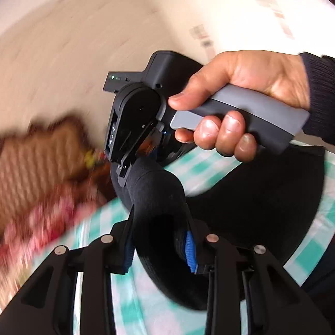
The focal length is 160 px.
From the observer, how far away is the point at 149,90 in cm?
13.9

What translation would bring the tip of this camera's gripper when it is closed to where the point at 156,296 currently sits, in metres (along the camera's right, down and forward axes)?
(-0.013, 0.208, 0.098)

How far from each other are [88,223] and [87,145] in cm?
104.4

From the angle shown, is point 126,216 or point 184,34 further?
point 184,34

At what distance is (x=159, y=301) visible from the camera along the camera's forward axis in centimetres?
21.7

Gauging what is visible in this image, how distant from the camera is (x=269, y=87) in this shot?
0.292 ft

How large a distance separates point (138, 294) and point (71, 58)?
1.81m

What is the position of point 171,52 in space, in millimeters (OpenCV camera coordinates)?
(4, -98, 111)

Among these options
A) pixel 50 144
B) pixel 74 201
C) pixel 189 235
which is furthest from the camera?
pixel 50 144

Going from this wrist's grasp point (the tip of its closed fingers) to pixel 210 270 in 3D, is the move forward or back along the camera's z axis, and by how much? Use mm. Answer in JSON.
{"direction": "back", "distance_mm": 63}

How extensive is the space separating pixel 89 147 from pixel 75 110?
1.364 feet

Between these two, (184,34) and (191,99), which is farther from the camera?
(184,34)

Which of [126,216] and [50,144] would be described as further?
[50,144]

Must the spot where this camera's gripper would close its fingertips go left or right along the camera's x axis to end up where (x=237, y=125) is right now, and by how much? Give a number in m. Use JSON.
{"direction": "right", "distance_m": 0.061}

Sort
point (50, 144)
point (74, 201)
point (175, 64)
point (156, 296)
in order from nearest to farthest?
1. point (175, 64)
2. point (156, 296)
3. point (74, 201)
4. point (50, 144)

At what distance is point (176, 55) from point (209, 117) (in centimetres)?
6.3

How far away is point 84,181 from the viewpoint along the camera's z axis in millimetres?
1433

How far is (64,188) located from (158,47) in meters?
1.71

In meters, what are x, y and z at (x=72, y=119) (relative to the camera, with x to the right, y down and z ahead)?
(-0.889, -0.456, 1.260)

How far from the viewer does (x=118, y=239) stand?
0.09 m

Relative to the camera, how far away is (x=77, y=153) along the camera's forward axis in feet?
4.47

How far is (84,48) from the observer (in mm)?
1091

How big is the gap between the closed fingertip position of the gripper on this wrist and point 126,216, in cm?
41.2

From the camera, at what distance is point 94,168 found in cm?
125.5

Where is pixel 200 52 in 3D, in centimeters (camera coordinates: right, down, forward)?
(34.0, -115.4, 127.2)

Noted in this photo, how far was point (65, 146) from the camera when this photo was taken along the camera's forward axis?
130.2cm

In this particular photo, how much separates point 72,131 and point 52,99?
1.395 feet
